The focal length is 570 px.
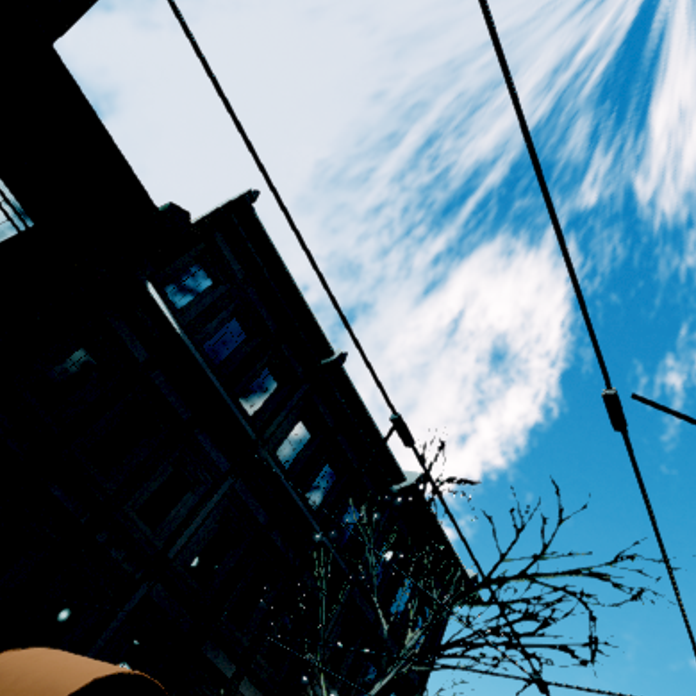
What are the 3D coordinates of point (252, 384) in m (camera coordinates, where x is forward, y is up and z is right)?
(14.89, -1.01, -2.46)

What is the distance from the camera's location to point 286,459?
50.4 feet

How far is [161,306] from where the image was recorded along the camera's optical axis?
41.6 feet

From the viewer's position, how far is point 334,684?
14.8m

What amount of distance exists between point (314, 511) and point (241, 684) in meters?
4.58

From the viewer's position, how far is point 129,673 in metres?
6.93

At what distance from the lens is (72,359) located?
11.3 meters

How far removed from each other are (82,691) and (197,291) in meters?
9.23

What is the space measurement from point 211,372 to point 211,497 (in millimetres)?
2954

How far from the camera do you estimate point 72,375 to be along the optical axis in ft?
37.0

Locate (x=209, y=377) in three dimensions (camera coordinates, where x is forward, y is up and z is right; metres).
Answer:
(13.30, -0.74, -3.18)

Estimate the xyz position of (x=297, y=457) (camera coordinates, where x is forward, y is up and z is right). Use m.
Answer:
(15.64, -3.08, -1.39)

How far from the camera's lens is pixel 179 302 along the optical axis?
44.5 feet

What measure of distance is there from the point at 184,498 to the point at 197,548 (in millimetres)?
1161

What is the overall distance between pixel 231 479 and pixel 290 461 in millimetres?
2243

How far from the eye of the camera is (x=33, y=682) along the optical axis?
6.85 m

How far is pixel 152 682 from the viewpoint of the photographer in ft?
23.4
